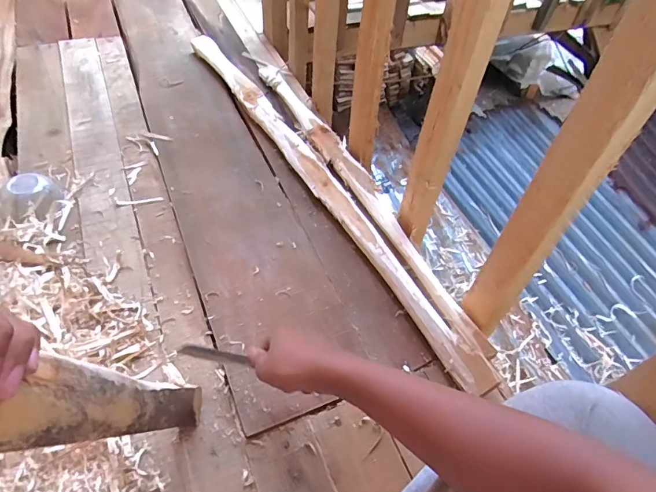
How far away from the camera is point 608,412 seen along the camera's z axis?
15.26 inches

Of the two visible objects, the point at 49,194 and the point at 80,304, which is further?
the point at 49,194

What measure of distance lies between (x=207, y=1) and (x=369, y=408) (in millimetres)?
1317

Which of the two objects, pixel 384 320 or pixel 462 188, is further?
pixel 462 188

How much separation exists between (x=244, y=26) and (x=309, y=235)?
0.80 metres

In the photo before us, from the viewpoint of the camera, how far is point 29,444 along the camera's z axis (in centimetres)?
21.6

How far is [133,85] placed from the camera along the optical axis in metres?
1.00

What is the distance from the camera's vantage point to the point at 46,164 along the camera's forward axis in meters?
0.81

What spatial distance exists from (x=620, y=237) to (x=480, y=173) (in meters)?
0.52

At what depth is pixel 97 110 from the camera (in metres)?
0.93

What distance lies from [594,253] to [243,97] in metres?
1.23

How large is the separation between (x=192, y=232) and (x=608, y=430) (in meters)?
0.61

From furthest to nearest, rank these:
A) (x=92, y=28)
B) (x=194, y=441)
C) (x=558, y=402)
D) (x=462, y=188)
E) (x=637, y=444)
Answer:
(x=462, y=188) > (x=92, y=28) > (x=194, y=441) > (x=558, y=402) > (x=637, y=444)

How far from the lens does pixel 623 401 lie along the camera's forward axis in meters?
0.41

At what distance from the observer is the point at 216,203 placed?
77.0 centimetres

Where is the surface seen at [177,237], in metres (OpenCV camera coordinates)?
(-0.247, -0.014, 0.734)

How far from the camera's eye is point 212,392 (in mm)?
583

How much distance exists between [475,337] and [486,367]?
0.05 m

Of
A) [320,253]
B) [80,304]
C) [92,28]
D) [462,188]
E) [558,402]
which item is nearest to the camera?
[558,402]

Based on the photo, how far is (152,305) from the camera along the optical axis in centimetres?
65.2

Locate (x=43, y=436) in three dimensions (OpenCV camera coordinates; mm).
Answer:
(-145, 97, 228)

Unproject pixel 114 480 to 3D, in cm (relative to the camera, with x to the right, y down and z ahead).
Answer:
(-23.9, 26.3, 50.1)

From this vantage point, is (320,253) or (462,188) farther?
(462,188)
